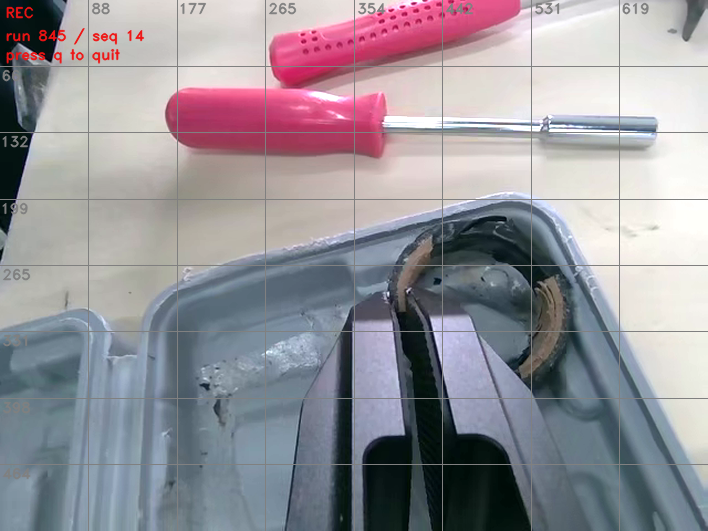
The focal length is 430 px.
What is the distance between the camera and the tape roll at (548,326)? It's 107 mm away.
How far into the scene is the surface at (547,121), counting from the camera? I'd estimate 157 mm.
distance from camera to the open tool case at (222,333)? 137 mm from the camera.
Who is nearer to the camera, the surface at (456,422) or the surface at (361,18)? the surface at (456,422)
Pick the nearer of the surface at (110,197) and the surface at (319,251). Pretty sure it's the surface at (319,251).
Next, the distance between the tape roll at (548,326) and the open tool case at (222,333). Just about 95 mm.
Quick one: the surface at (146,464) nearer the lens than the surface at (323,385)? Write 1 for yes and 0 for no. 0
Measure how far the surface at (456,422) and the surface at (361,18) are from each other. Roughly 182 mm.
